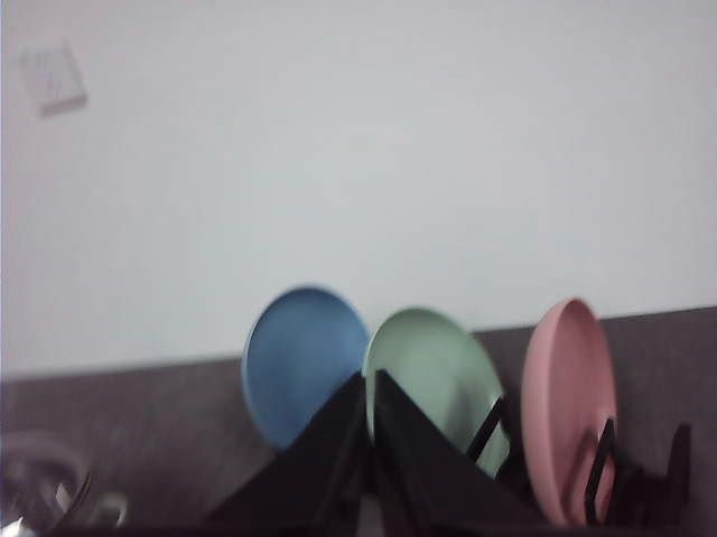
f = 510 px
Operator: The point at [426, 43] — depth? Reply in plain English.
Robot: In this image, the depth of the point at [426, 43] is roughly 699 millimeters.
Operator: Let me know the depth of the point at [254, 198]. Reply in plain English.
Robot: The distance from the camera to the point at [254, 198] comes out to 805 millimeters.
Operator: Assess if the point at [223, 165] is at a larger distance from the camera than the point at [334, 397]. Reply YES or NO.
Robot: YES
Operator: Is the point at [138, 119] less than 1000 millimeters away from where the picture was taken? Reply YES or NO.
Robot: YES
Operator: Figure out whether the point at [219, 514] or the point at [588, 157] is nearer the camera. Reply in plain English.
Robot: In the depth comparison of the point at [588, 157] and the point at [219, 514], the closer one is the point at [219, 514].
Operator: Please compute the straight-line distance between the point at [426, 43] and the point at [223, 165]. Reply in plain English.
Robot: Taking depth into account, the point at [426, 43] and the point at [223, 165] are 354 millimeters apart.
Operator: Compute the norm of the vector from the point at [219, 514] to the point at [254, 198]. Reply in plain English.
Robot: The distance from the point at [219, 514] to the point at [254, 198] is 766 millimeters.
